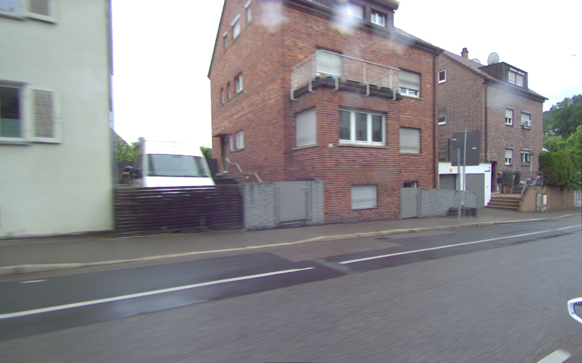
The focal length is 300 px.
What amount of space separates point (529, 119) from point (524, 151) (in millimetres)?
2648

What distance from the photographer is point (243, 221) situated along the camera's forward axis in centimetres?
870

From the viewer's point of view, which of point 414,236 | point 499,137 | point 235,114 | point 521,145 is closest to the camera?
point 414,236

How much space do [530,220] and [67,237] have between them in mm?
16974

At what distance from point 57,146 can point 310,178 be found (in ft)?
23.6

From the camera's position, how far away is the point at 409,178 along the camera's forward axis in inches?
619

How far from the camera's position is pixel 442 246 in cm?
726

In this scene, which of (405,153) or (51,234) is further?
(405,153)

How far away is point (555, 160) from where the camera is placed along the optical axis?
64.2 ft

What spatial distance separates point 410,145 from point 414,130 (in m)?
0.88

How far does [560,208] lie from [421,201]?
42.9 ft

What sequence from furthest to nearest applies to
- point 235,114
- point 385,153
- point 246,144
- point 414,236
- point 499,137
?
point 499,137
point 235,114
point 246,144
point 385,153
point 414,236

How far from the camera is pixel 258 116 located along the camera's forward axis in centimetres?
1344

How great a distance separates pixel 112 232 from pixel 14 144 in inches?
108

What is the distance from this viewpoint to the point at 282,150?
11772 millimetres

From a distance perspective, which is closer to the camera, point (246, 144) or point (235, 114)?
point (246, 144)

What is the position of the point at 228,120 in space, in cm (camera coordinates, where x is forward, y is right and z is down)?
(1674, -362, -343)

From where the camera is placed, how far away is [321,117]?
1015 centimetres

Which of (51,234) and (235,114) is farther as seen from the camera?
(235,114)

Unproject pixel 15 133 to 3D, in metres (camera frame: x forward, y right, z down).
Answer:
(6.66, -6.20, -1.09)

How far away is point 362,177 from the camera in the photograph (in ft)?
36.7

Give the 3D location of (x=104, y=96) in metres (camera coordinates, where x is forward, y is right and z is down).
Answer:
(7.50, -4.73, -2.11)

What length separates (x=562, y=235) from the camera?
896cm
